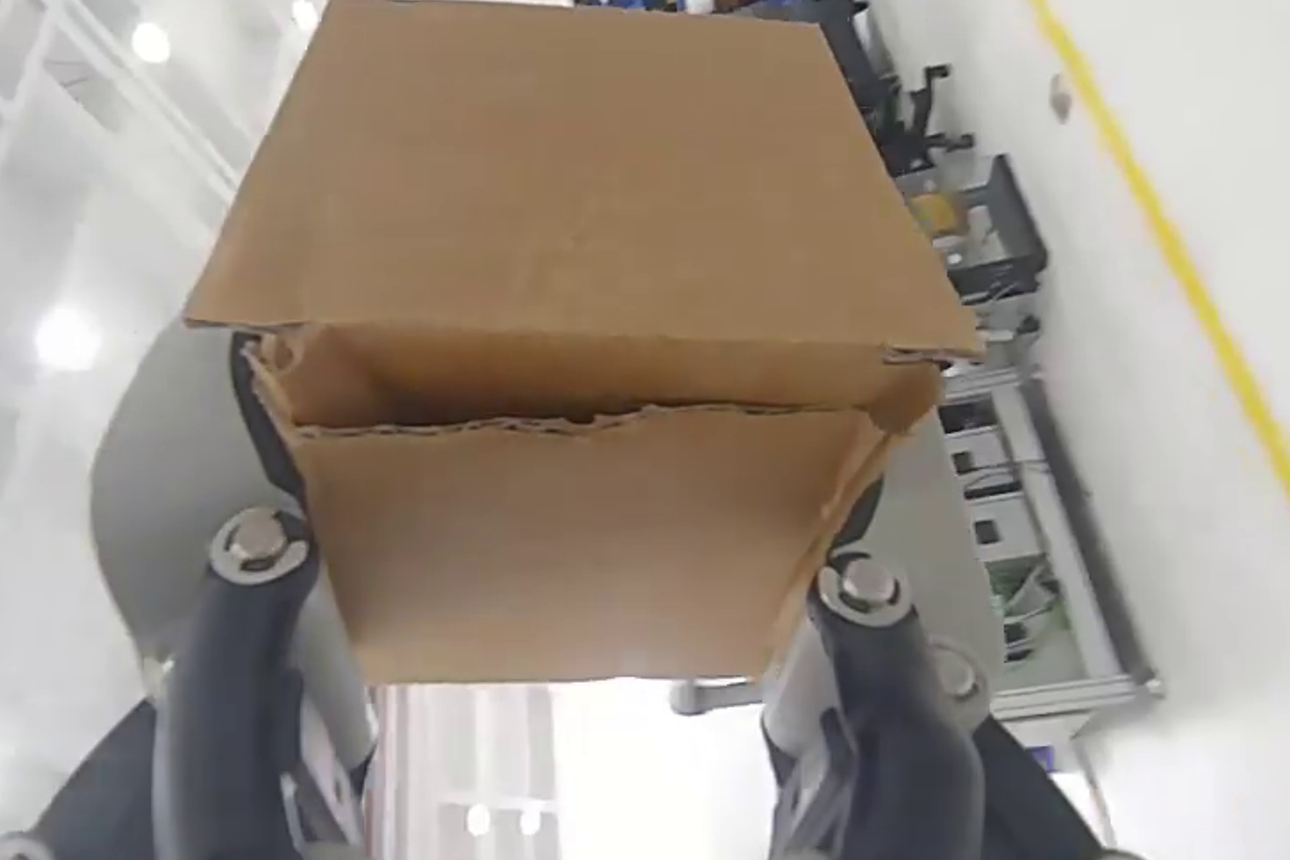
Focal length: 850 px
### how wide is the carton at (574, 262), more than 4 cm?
Yes.

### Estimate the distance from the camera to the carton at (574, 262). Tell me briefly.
Somewhere near 9.4 cm.

